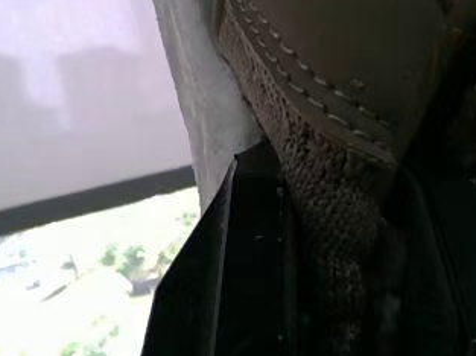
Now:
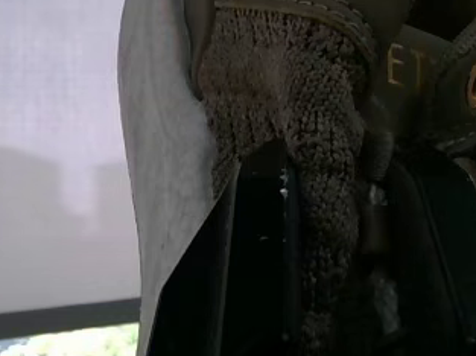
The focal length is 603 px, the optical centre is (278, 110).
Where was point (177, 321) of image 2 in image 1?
on the gripper
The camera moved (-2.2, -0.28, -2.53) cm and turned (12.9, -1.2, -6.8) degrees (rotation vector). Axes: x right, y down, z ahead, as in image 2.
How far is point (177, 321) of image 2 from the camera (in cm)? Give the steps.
Match in image 1: it moves with the camera, so can't triangulate
Depth by eye ≈ 6.5 cm
